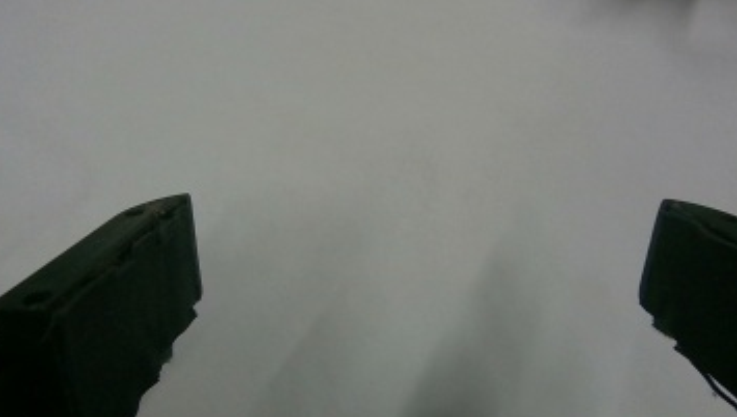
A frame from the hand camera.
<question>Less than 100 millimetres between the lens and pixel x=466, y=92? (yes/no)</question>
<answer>no</answer>
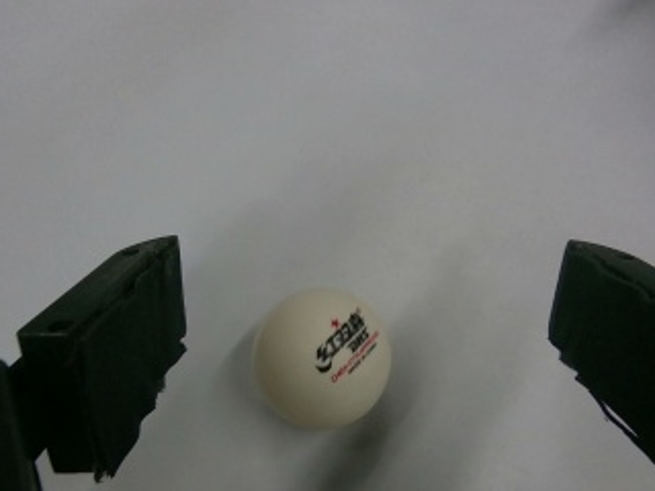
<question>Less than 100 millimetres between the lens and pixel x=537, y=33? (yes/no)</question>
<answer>no</answer>
